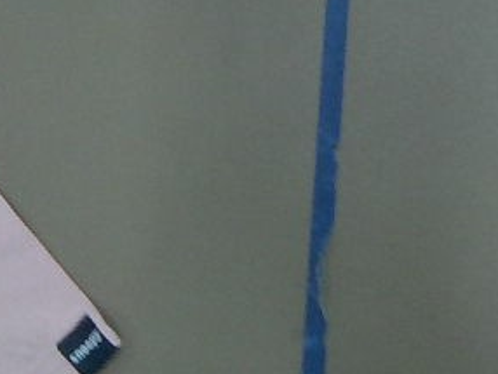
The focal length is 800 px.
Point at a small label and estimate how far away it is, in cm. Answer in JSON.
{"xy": [84, 347], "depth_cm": 34.4}
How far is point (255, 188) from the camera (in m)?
0.34
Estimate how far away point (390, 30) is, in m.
0.34
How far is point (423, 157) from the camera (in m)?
0.33
